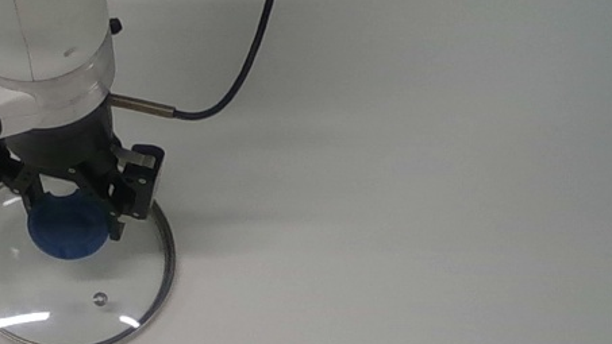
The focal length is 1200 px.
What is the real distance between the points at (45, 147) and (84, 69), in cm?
8.0
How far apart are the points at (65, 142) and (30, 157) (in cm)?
3.2
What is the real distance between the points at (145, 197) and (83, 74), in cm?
14.7
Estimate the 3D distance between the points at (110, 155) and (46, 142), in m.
0.062
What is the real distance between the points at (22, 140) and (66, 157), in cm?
3.0
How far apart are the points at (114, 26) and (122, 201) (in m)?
0.149
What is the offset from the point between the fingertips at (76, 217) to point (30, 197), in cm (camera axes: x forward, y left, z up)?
-2.4, 3.1, 1.2
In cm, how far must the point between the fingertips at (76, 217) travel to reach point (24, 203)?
4.3
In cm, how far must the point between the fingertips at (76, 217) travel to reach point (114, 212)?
6.0
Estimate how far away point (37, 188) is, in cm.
89.4
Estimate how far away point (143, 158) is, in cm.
81.1
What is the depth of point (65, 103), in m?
0.709
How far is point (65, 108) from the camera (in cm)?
71.5
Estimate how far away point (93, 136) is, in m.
0.769
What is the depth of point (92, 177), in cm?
82.7
